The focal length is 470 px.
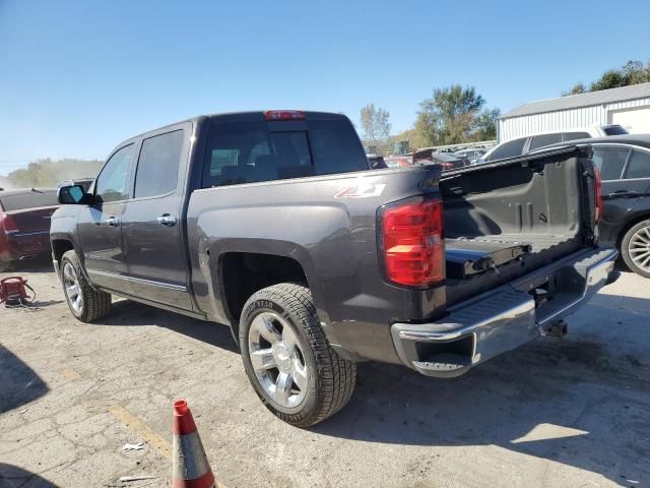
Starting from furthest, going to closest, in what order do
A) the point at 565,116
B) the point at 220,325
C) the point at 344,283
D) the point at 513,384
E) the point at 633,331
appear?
the point at 565,116
the point at 220,325
the point at 633,331
the point at 513,384
the point at 344,283

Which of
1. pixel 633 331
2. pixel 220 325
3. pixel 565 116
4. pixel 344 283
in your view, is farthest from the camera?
pixel 565 116

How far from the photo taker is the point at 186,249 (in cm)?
347

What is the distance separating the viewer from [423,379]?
3486 mm

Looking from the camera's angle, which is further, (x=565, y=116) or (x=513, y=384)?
(x=565, y=116)

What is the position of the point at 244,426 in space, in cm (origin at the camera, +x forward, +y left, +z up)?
(307, 53, -120)

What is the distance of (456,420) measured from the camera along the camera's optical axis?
292 cm

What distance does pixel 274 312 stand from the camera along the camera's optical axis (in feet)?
9.36

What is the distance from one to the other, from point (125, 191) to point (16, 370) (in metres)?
1.99

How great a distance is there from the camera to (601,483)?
226 cm

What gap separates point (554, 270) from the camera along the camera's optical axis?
3035 mm

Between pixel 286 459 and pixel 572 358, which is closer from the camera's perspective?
pixel 286 459

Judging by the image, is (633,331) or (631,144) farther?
(631,144)

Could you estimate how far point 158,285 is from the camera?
3.95 meters

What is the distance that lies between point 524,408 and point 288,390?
1507 mm

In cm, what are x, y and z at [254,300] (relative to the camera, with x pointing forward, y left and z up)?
(297, 45, -36)

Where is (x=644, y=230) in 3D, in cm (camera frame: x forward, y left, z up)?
(550, -377, 16)

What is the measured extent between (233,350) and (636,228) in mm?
4872

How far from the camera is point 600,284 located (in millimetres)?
3197

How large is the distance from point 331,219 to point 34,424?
2.73 meters

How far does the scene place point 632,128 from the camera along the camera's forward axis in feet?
79.3

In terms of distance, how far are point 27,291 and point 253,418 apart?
662 centimetres

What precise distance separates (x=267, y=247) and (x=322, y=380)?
2.75 ft
